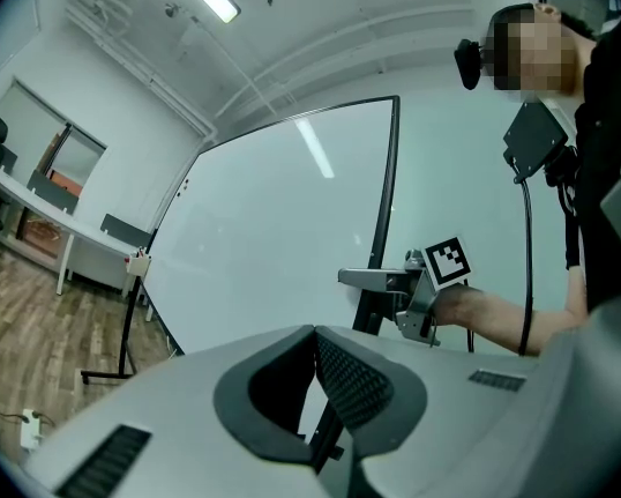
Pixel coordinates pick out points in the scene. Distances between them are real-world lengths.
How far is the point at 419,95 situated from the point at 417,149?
2.399 ft

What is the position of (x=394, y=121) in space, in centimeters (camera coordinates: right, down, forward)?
(20.7, -31.1, 34.3)

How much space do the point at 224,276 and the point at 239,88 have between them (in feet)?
9.870

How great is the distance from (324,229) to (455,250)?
22.4 centimetres

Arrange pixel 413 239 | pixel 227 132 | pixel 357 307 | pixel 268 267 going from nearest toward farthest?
pixel 357 307 → pixel 268 267 → pixel 413 239 → pixel 227 132

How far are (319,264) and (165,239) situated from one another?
84.6cm

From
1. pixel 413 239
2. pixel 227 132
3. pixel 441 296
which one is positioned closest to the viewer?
pixel 441 296

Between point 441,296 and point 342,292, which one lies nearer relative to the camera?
point 441,296

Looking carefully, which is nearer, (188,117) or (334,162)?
(334,162)

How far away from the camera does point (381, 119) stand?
14.37 inches

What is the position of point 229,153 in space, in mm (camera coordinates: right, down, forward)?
(-376, -436, 694)

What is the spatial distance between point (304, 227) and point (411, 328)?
0.880ft

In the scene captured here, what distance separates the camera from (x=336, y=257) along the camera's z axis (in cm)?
31.1

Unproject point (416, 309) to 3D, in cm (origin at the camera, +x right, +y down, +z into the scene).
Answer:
(14.0, 8.2, 20.8)

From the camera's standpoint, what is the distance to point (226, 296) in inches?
16.02

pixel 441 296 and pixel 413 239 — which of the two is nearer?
pixel 441 296

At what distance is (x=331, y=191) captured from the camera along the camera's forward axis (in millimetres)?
362

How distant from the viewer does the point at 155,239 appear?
823 mm

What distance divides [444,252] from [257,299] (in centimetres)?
34.7

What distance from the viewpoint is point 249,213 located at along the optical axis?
1.532 ft

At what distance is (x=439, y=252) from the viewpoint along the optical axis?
0.649 ft

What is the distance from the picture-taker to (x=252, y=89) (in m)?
1.785

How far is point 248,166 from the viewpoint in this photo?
561mm
